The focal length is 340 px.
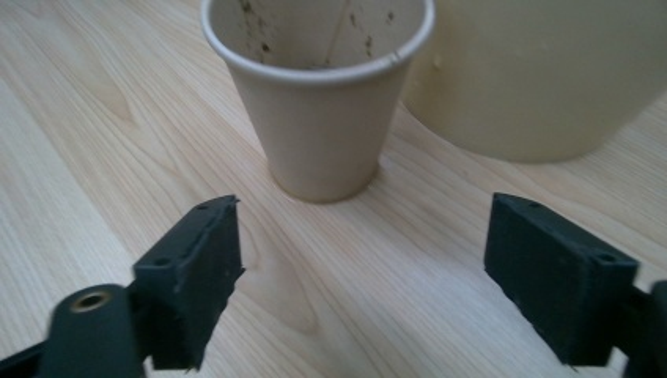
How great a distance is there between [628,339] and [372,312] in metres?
0.09

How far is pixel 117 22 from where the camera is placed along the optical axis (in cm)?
24.4

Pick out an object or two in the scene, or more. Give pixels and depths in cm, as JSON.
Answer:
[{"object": "beige container", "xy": [552, 71], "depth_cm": 13.0}, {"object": "cup", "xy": [320, 95], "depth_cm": 10.3}]

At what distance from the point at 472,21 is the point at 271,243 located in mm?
121

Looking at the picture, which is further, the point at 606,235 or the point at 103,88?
the point at 103,88

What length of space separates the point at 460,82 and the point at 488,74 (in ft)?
0.04

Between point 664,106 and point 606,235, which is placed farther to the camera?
point 664,106

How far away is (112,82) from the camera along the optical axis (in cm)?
20.9

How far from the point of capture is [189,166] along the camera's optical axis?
174 millimetres

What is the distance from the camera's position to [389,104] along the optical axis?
0.12 meters

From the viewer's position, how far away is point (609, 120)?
0.15 m

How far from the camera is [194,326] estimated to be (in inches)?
2.58

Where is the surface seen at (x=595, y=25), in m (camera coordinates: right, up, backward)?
(0.087, 0.054, -0.113)

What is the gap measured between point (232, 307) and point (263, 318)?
1.4 centimetres

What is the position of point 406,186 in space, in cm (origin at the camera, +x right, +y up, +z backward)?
(3.6, 0.1, -16.7)

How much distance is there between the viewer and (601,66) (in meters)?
0.12

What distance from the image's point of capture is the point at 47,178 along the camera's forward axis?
171 millimetres

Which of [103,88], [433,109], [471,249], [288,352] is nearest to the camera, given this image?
[288,352]
